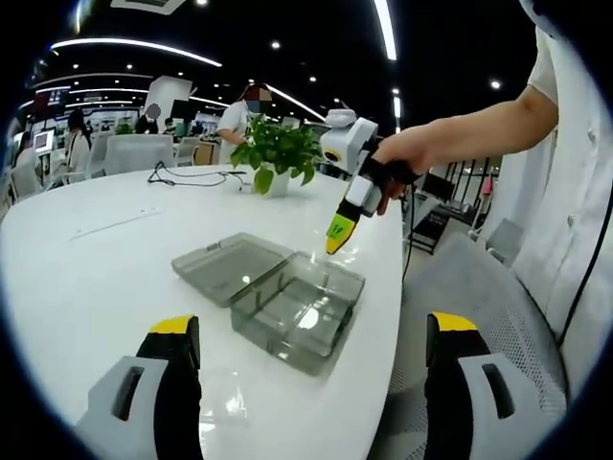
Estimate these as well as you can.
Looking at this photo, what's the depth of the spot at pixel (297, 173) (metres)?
0.808 metres.
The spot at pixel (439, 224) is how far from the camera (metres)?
2.612 metres.
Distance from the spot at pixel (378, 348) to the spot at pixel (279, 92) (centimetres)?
559.7 centimetres.
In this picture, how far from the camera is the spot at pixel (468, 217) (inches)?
93.2 inches.
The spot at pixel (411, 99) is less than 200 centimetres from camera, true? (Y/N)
N.
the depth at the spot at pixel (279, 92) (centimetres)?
432.1 centimetres.
